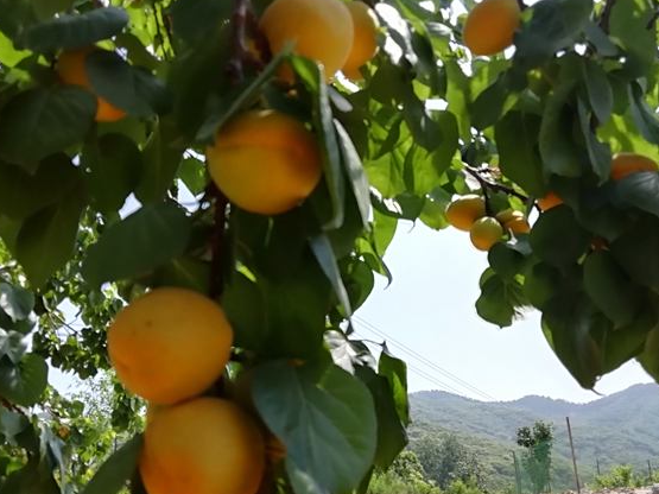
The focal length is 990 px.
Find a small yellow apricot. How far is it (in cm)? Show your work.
Pixel: (169, 344)
Endpoints: (112, 362), (229, 325)
Apparent size = √((229 − 112)² + (362 − 325)²) = 123 px
True size ≈ 4.5 cm
Distance from the camera = focal length × true size ÷ apparent size = 990 × 4.5 ÷ 123 = 36.2 cm
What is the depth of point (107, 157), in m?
0.379
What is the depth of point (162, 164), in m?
0.380
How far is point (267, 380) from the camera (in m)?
0.363
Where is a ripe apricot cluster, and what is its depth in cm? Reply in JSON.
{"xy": [183, 418], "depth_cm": 36.2}
